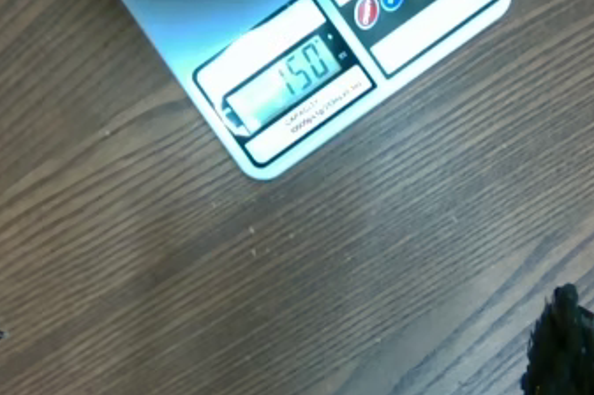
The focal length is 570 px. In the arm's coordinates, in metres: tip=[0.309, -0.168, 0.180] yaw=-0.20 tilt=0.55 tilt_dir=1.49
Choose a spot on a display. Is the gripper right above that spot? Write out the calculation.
Display: pixel (300, 73)
Going straight down, the gripper lands at: (295, 227)
Error right in the image ≈ 0.003 m
Error up in the image ≈ 0.072 m
Image right, in the arm's axes = (cos(yaw), sin(yaw)) = (cos(-0.20), sin(-0.20)) = (0.980, -0.199)
Image up, in the arm's axes = (-sin(yaw), cos(yaw)) = (0.199, 0.980)
Move = error right · image right + error up · image up = 0.003 · (0.980, -0.199) + 0.072 · (0.199, 0.980) = (0.017, 0.070) m
Goal = tip + move = (0.309, -0.168) + (0.017, 0.070) = (0.326, -0.098) m
Distance to move = √(0.017² + 0.070²) = 0.072 m
Lined up (within 0.02 m)? 0.072 ≥ 0.02, so no
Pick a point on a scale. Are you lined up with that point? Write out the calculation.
Scale: pixel (411, 0)
Going straight down, the gripper lands at: (295, 227)
Error right in the image ≈ 0.054 m
Error up in the image ≈ 0.106 m
Image right, in the arm's axes = (cos(yaw), sin(yaw)) = (cos(-0.20), sin(-0.20)) = (0.980, -0.199)
Image up, in the arm's axes = (-sin(yaw), cos(yaw)) = (0.199, 0.980)
Move = error right · image right + error up · image up = 0.054 · (0.980, -0.199) + 0.106 · (0.199, 0.980) = (0.074, 0.093) m
Goal = tip + move = (0.309, -0.168) + (0.074, 0.093) = (0.383, -0.075) m
Distance to move = √(0.074² + 0.093²) = 0.119 m
Lined up (within 0.02 m)? 0.119 ≥ 0.02, so no
